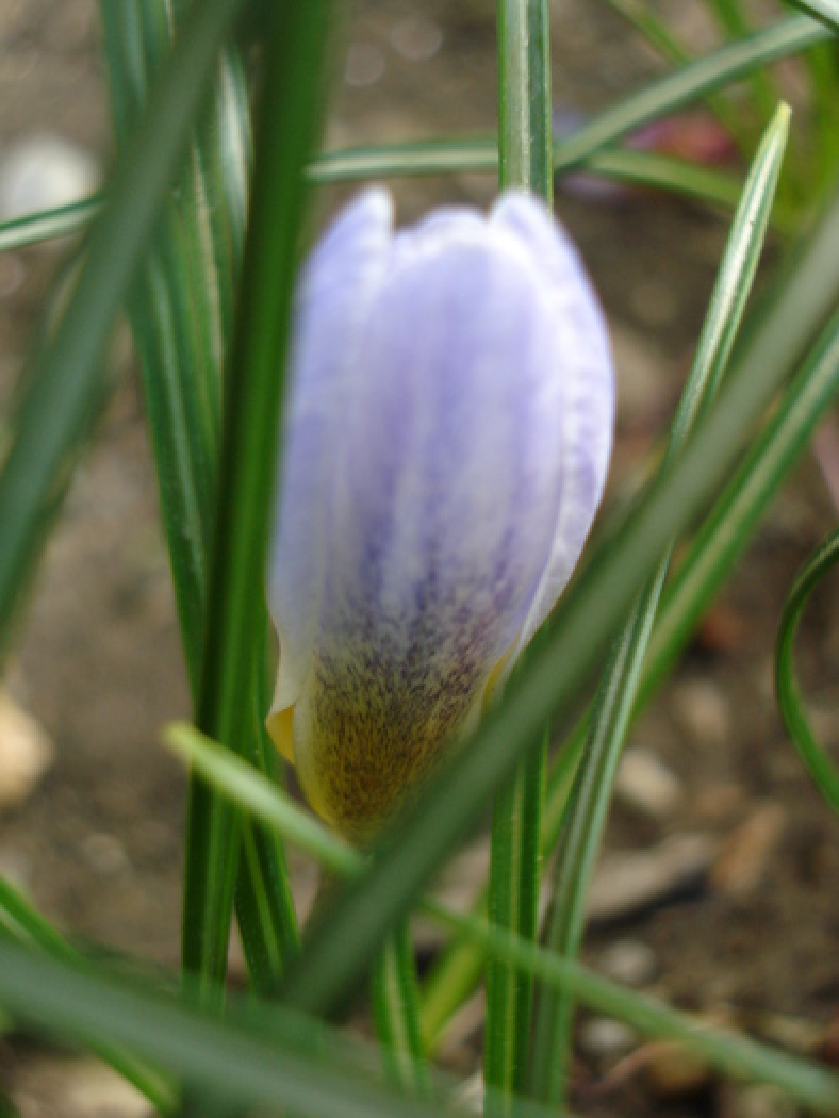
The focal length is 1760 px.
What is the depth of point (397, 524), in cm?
10.3
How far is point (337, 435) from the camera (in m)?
0.101
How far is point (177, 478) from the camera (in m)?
0.121
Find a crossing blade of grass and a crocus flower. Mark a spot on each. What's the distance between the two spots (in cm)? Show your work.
Crossing blade of grass: pixel (642, 616), depth ~ 11.5 cm
Crocus flower: pixel (429, 484), depth ~ 10.1 cm
Offset across the image ~ 1.6 cm
Depth offset = 11.5 - 10.1 = 1.4 cm
Straight-line distance = sqrt(offset across the image**2 + depth offset**2) = sqrt(1.6**2 + 1.4**2) = 2.1 cm
